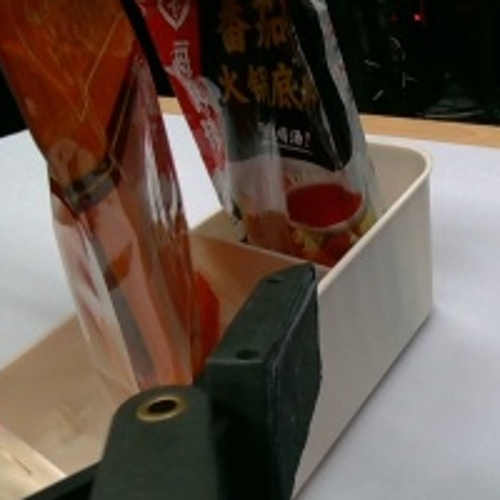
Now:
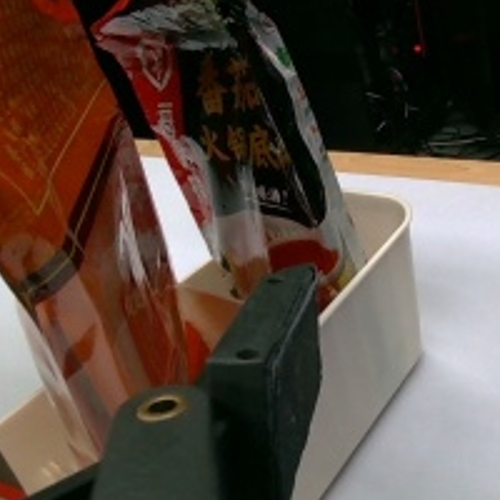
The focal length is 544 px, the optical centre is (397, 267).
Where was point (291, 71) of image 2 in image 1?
[322, 4]
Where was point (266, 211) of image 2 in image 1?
[286, 154]
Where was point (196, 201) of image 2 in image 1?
[208, 147]
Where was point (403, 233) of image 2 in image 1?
[422, 185]
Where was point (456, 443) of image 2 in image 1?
[467, 395]
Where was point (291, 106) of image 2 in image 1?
[321, 41]
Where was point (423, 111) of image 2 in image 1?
[421, 82]
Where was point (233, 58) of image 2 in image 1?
out of view
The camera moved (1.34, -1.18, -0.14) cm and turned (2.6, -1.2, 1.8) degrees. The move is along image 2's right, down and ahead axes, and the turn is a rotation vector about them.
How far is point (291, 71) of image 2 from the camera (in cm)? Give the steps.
Match in image 1: (322, 4)
Lens distortion: small
Corrected for the turn = (322, 4) rotated by (-2.6, 1.2, -1.8) degrees = (327, 37)
Parallax in x = 327 - 291 = 36 px
Pixels from centre = 327 - 397 = -70 px
Depth = (focal length * move right - pixels from centre * move ahead) / parallax = (544 * 1.34 - (-70) * (-0.14)) / 36 = (728.96 - 9.8) / 36 = 719.16 / 36 = 20.0 cm
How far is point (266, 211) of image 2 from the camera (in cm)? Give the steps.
Match in image 1: (286, 154)
Lens distortion: small
Corrected for the turn = (286, 154) rotated by (-2.6, 1.2, -1.8) degrees = (296, 183)
Parallax in x = 296 - 266 = 30 px
Pixels from centre = 296 - 397 = -101 px
Depth = (focal length * move right - pixels from centre * move ahead) / parallax = (544 * 1.34 - (-101) * (-0.14)) / 30 = (728.96 - 14.14) / 30 = 714.82 / 30 = 23.8 cm
